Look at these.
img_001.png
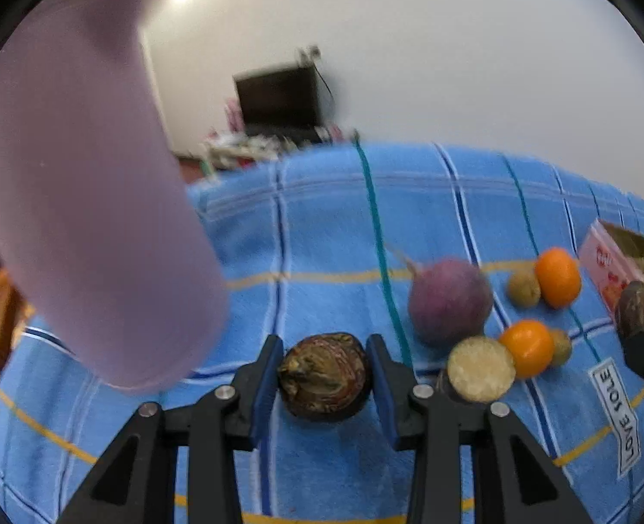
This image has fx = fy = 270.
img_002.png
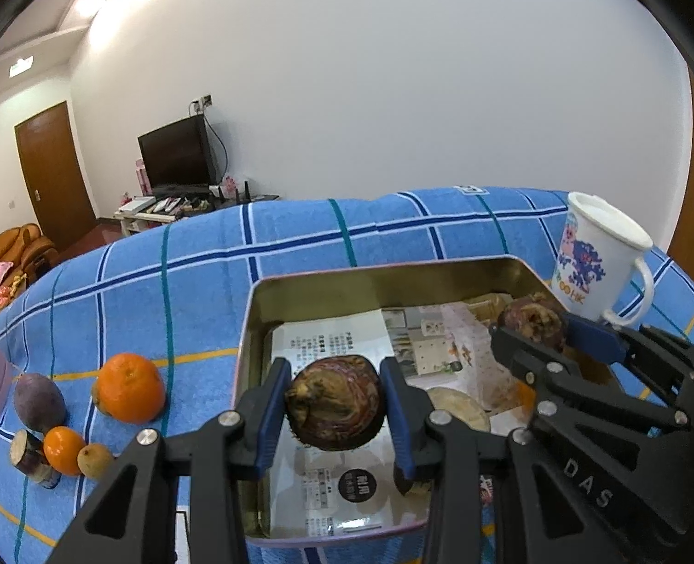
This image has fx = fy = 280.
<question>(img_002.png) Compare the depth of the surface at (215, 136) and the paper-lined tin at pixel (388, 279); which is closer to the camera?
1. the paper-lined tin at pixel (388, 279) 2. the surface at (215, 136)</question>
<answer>1.</answer>
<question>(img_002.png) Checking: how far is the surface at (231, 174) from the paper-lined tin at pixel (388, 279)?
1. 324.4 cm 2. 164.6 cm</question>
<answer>2.</answer>
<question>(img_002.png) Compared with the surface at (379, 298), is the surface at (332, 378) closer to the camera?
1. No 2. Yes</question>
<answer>2.</answer>
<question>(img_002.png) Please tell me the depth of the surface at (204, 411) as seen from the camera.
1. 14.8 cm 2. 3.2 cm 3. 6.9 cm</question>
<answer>1.</answer>
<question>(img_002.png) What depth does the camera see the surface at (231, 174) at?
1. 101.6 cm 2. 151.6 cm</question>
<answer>2.</answer>
